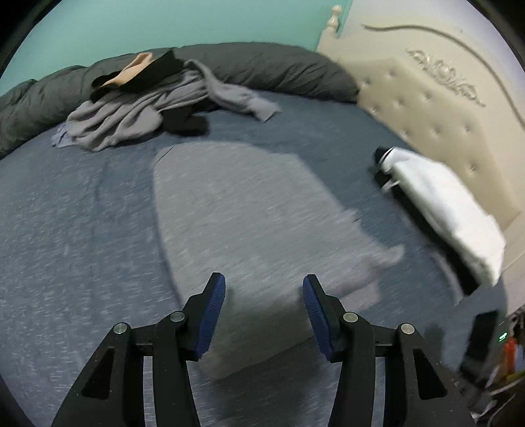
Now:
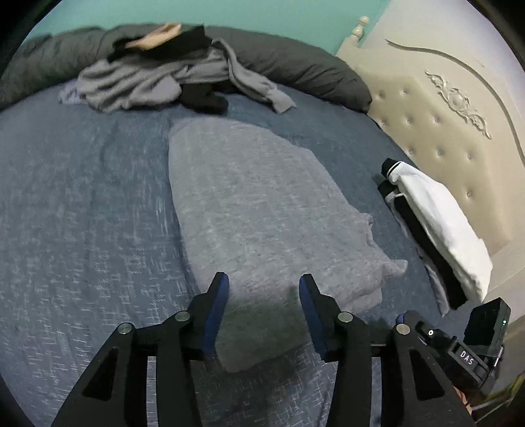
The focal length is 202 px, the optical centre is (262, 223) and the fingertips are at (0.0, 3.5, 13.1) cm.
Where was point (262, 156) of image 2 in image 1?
[238, 172]
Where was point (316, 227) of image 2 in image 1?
[293, 233]
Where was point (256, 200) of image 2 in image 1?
[230, 217]
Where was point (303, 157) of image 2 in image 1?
[282, 165]
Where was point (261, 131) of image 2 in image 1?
[239, 147]
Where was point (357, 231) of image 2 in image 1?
[340, 230]
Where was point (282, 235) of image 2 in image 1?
[255, 246]
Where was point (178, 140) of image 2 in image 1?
[160, 169]
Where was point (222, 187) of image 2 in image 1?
[200, 209]
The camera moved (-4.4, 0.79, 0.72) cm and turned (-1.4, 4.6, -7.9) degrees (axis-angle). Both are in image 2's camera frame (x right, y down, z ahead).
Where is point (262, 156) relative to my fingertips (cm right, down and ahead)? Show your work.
Match in image 1: (238, 172)
Lens distortion: small
Without the rotation = (238, 172) rotated by (1.4, -4.6, 7.9) degrees = (229, 162)
Parallax in x = 229 - 262 = -33 px
Pixels from centre = 229 - 262 = -33 px
Depth = (focal length * move right - pixels from centre * move ahead) / parallax = (202 * (-4.4) - (-33) * 0.72) / (-33) = (-888.8 - (-23.76)) / (-33) = -865.04 / (-33) = 26.2 cm
Right of the camera ≈ 0.0 cm
Down from the camera ≈ -9.0 cm
From the fingertips = (right, down, depth) - fingertips = (0.0, -9.0, 26.2) - (0.0, 3.5, 13.1) = (0.0, -12.5, 13.1) cm
Between the fingers? no
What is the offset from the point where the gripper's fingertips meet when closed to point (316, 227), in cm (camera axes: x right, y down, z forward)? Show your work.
Match in image 1: (293, 233)
Lens distortion: small
Without the rotation = (293, 233) rotated by (1.4, -4.6, 7.9) degrees = (275, 231)
Parallax in x = 275 - 316 = -41 px
Pixels from centre = 275 - 262 = 13 px
Depth = (focal length * move right - pixels from centre * move ahead) / parallax = (202 * (-4.4) - 13 * 0.72) / (-41) = (-888.8 - 9.36) / (-41) = -898.16 / (-41) = 21.9 cm
Right of the camera ≈ 6.1 cm
Down from the camera ≈ 0.4 cm
From the fingertips = (right, down, depth) - fingertips = (6.1, 0.4, 21.9) - (0.0, 3.5, 13.1) = (6.1, -3.1, 8.8) cm
Between the fingers? no
